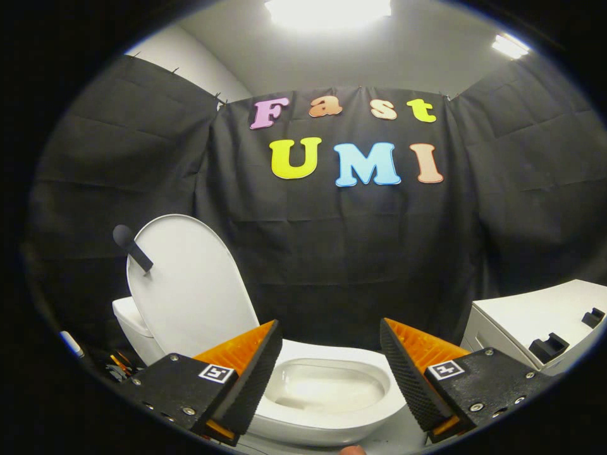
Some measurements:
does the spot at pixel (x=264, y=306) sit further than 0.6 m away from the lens yes
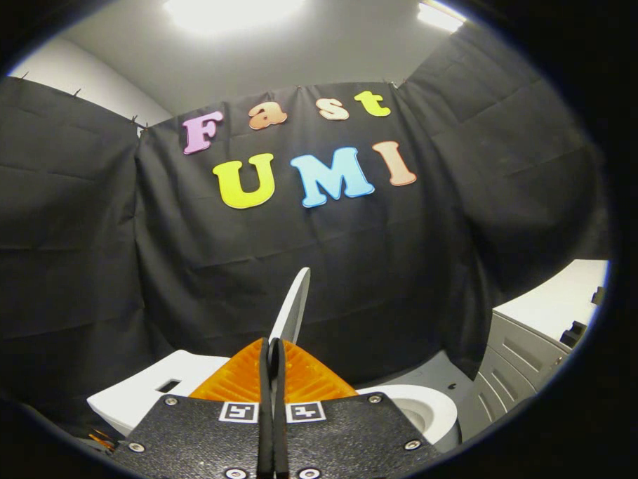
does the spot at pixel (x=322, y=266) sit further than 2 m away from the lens no
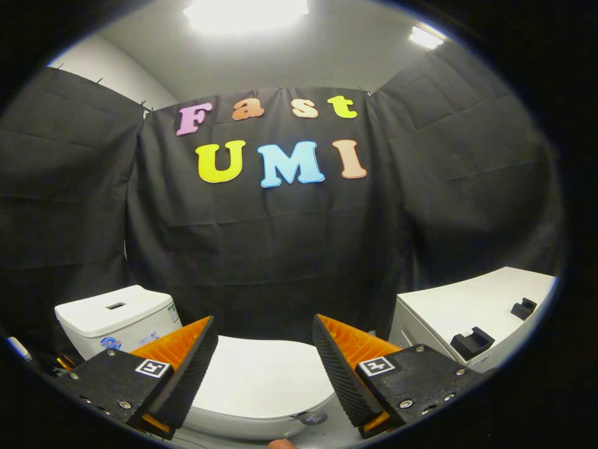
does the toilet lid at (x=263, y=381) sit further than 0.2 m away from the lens yes
